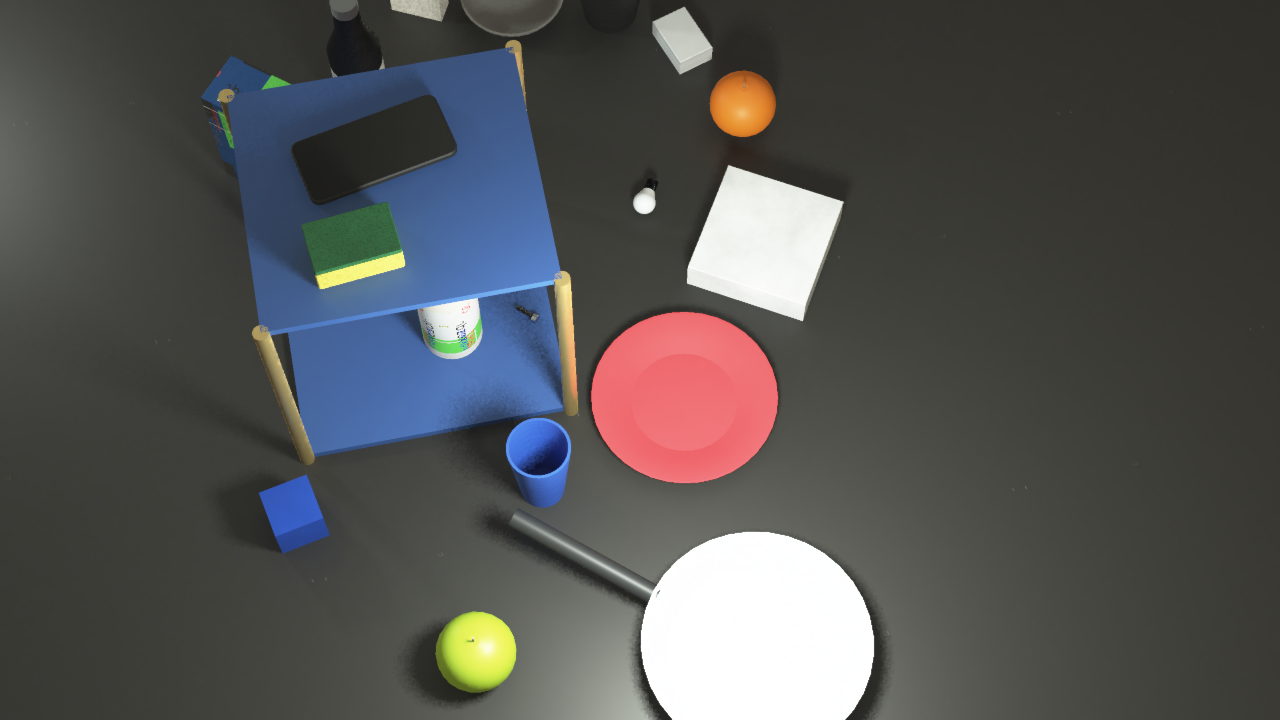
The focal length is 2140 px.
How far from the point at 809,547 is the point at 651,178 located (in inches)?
19.16

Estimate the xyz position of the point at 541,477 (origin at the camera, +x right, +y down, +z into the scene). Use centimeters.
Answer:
(-10.2, 12.1, 220.5)

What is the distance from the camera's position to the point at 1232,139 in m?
2.505

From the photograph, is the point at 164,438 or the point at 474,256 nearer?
the point at 474,256

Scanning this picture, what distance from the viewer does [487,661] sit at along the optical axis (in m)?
2.169

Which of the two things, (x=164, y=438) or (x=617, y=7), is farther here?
(x=617, y=7)

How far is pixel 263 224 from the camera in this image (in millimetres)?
2090

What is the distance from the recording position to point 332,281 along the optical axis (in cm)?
205.2

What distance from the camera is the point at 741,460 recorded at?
2315 mm

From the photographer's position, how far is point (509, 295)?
2407mm

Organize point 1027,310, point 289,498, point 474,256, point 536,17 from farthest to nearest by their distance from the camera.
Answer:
point 536,17 → point 1027,310 → point 289,498 → point 474,256

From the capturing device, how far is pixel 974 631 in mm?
2256

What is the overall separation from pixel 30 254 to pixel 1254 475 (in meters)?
1.391

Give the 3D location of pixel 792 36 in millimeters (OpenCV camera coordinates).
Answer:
(183, -388, 2562)

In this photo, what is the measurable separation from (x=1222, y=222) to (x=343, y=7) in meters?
1.026

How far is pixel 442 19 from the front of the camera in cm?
257.0

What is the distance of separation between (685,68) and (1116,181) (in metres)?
0.520
